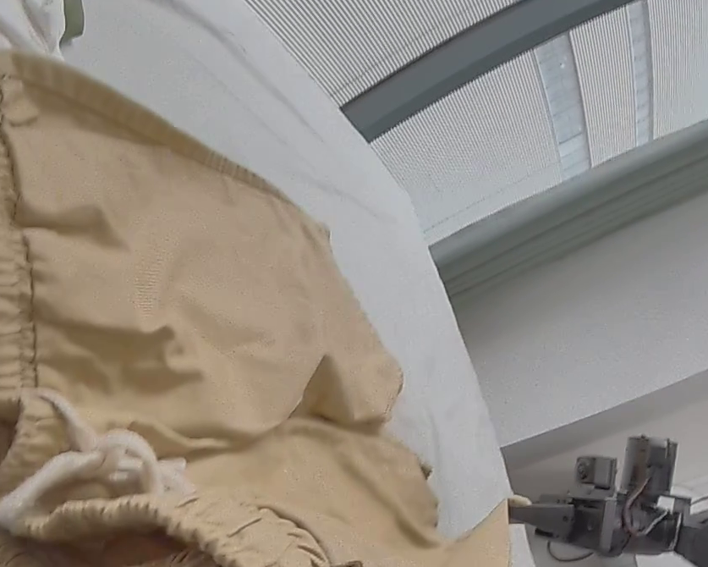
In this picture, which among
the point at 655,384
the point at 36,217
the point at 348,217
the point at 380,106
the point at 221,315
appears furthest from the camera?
the point at 655,384

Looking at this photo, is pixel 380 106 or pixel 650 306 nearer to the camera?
pixel 380 106

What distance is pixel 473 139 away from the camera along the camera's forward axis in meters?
1.653

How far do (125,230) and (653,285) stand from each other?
7.393 feet

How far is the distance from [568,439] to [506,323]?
2.339 ft

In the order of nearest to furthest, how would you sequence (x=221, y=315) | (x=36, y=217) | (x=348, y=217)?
1. (x=36, y=217)
2. (x=221, y=315)
3. (x=348, y=217)

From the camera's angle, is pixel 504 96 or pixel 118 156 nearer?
pixel 118 156

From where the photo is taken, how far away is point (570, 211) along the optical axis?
6.113 ft

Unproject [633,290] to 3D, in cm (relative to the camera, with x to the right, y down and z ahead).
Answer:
(130.2, -2.7, 193.1)

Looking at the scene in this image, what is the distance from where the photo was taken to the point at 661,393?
5.941ft

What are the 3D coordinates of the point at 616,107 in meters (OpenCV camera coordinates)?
(1.033, -0.734, 1.645)

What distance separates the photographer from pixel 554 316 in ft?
6.747

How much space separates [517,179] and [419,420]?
1554 millimetres

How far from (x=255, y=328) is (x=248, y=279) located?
6.2 cm

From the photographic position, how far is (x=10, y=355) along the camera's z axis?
0.400ft

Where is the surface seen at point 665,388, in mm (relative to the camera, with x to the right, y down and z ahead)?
(1425, 387, 1768)

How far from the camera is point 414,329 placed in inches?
29.82

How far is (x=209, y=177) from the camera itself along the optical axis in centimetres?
36.1

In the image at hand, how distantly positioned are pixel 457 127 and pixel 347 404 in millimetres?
1466

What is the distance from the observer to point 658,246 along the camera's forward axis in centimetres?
194.9

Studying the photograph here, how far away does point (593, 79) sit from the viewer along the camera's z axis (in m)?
1.524

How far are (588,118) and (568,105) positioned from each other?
131mm
